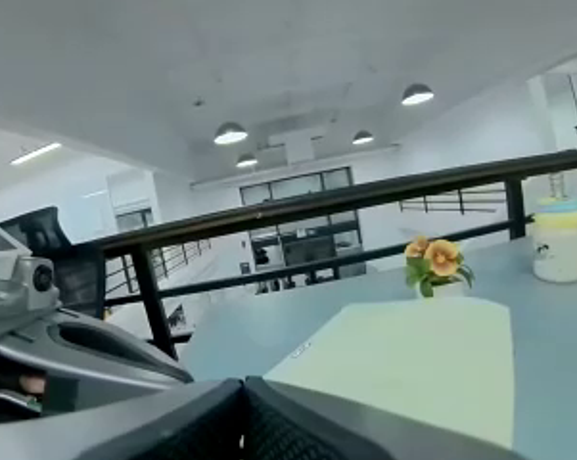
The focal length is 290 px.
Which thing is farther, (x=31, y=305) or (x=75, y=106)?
(x=75, y=106)

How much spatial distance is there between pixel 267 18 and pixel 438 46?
3009 millimetres

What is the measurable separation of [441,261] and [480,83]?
18.323 ft

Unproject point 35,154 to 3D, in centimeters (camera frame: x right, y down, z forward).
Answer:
(-431.9, -135.6, 380.7)

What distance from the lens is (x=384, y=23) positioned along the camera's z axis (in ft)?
11.672

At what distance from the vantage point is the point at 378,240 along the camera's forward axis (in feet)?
23.561

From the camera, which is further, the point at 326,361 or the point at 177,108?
the point at 177,108

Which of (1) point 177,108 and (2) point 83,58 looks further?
(1) point 177,108

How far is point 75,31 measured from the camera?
214.7cm

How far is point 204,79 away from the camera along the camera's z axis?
3932 millimetres

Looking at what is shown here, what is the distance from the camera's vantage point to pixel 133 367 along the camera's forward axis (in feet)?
0.411

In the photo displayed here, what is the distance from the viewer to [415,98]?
14.376 ft

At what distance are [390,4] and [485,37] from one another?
172.6cm

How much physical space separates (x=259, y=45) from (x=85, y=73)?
2246 mm

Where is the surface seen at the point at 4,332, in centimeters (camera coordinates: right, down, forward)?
(-13.3, 4.9, 9.5)

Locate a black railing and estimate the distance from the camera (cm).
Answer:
[401,188], 92.5 cm

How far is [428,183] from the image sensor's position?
93.1 centimetres

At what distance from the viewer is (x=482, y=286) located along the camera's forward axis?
1.924 ft
